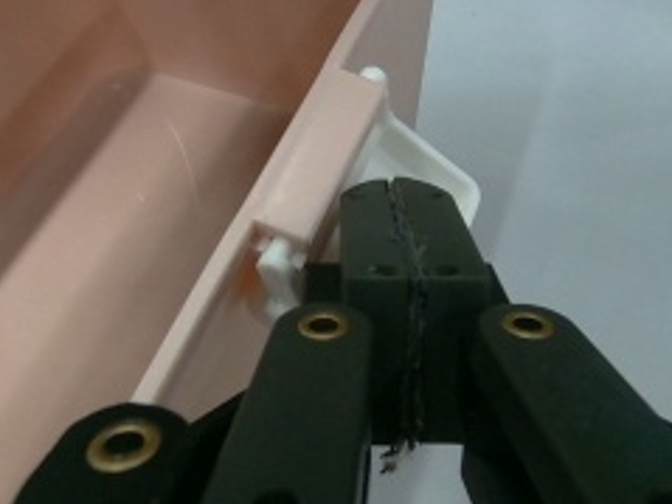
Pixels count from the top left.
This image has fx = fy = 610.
- the white latch seen at (417,164) compared to the spot at pixel (122,342), nearer: The white latch seen at (417,164)
- distance from the white latch seen at (417,164) to the spot at pixel (201,344): 1.9 inches
- more distant of the spot at pixel (234,257) / the spot at pixel (122,99): The spot at pixel (122,99)
- distance from the spot at pixel (54,260) to the spot at pixel (234,257): 7.1 inches
- the spot at pixel (201,344) compared to the spot at pixel (628,102), nearer: The spot at pixel (201,344)
- line length the spot at pixel (628,102) to the spot at pixel (614,254): 3.1 inches
- camera range to the spot at pixel (54,260): 9.1 inches
- the spot at pixel (614,254) observed depth: 8.8 inches
